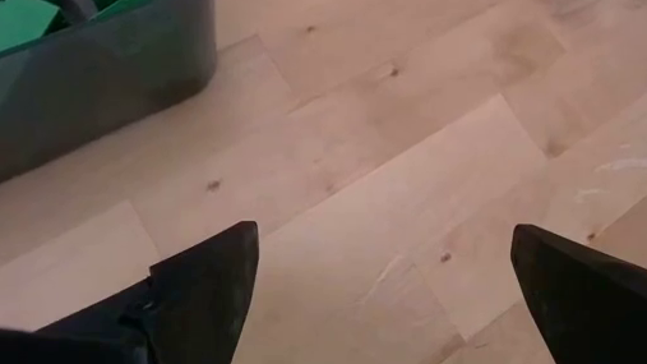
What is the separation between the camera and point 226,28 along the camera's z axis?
0.22m

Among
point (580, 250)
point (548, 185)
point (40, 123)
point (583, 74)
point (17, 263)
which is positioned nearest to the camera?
point (580, 250)

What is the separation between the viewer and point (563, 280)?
0.08 meters

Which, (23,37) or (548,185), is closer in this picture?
(23,37)

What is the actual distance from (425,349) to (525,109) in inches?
5.62

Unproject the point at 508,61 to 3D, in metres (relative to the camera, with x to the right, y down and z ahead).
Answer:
(0.109, -0.071, 0.236)

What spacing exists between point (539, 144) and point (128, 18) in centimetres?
20.7

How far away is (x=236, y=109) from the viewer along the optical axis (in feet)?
0.69

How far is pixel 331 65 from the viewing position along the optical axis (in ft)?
0.73

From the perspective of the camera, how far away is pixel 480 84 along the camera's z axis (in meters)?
0.23

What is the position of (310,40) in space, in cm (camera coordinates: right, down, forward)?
(-0.7, -7.7, 22.5)

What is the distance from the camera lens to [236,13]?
22.4cm

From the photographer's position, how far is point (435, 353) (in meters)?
0.19

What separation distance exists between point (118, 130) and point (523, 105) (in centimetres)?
21.5

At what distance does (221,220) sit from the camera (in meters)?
0.20

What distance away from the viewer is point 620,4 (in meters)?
0.26

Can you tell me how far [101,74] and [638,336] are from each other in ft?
0.56

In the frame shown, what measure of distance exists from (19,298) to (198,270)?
5.82 inches

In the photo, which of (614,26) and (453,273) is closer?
(453,273)

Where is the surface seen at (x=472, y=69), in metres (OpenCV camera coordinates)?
(0.086, -0.065, 0.232)

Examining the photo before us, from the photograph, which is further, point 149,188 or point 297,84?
point 297,84

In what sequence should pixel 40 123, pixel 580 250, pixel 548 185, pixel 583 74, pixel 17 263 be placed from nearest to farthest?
pixel 580 250 → pixel 40 123 → pixel 17 263 → pixel 548 185 → pixel 583 74
